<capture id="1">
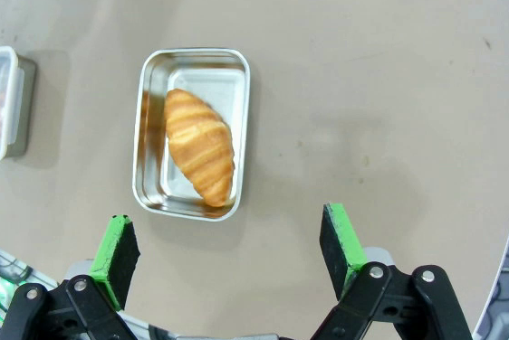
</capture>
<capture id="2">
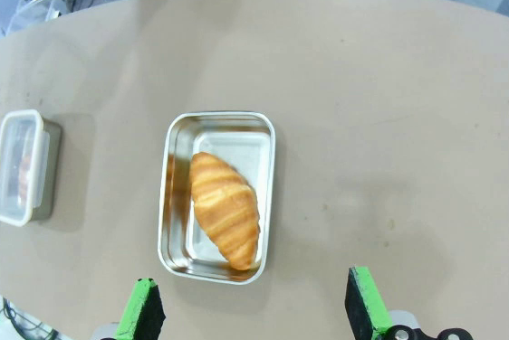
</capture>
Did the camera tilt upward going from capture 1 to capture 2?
yes
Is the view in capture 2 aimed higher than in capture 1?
yes
